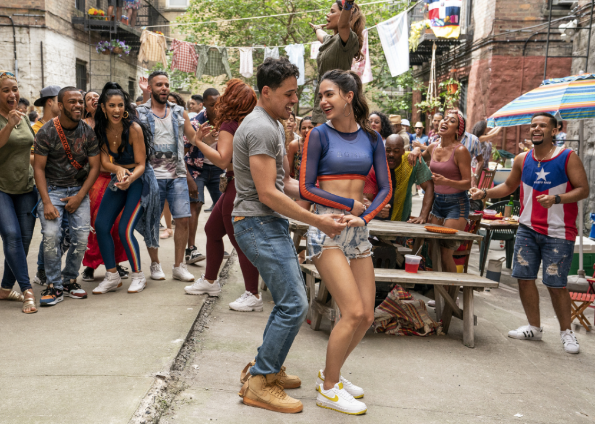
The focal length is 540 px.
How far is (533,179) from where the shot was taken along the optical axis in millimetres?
4914

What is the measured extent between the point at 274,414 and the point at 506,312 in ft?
11.8

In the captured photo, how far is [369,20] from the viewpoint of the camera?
18484 millimetres

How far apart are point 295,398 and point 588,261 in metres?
4.81

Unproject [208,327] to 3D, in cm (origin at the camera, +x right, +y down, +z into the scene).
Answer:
(-75, 97, 454)

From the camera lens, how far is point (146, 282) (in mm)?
5629

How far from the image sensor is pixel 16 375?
326 centimetres

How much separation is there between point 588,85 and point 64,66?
1492 cm

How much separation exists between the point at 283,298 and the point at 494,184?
9.57 metres

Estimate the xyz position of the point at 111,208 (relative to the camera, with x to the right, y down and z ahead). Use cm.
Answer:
(-176, -3, 509)

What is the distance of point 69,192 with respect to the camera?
4906mm

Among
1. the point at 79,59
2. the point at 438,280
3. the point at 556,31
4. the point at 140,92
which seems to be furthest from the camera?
the point at 140,92

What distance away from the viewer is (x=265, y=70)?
10.1 feet

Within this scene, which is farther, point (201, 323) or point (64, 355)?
point (201, 323)

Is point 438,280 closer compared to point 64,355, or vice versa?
point 64,355

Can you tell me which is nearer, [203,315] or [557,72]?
[203,315]

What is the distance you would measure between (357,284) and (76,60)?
662 inches

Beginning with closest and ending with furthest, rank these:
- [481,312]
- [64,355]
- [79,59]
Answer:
[64,355]
[481,312]
[79,59]

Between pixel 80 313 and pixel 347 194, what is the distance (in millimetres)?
2631

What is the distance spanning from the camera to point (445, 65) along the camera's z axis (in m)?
18.9

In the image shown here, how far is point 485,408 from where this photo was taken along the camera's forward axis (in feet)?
11.3

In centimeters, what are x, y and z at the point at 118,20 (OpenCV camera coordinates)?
(-620, -663, 1870)

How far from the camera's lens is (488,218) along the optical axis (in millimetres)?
7309
